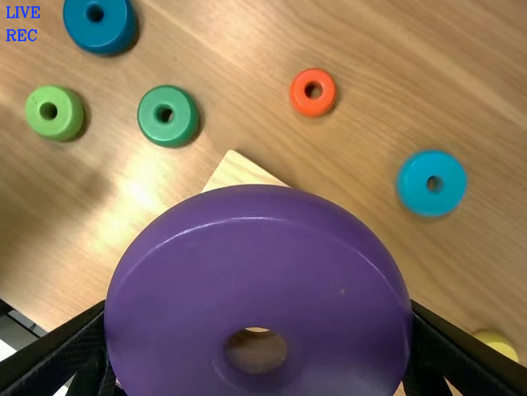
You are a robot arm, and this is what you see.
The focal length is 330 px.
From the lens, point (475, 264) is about 13 inches away.
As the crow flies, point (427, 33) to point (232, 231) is 13 inches.
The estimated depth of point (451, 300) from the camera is 13 inches.
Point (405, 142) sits 13 inches from the camera.
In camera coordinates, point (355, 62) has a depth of 12 inches.
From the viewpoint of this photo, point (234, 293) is 3 inches away.
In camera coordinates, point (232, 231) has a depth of 3 inches.
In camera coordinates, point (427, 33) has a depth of 12 inches.
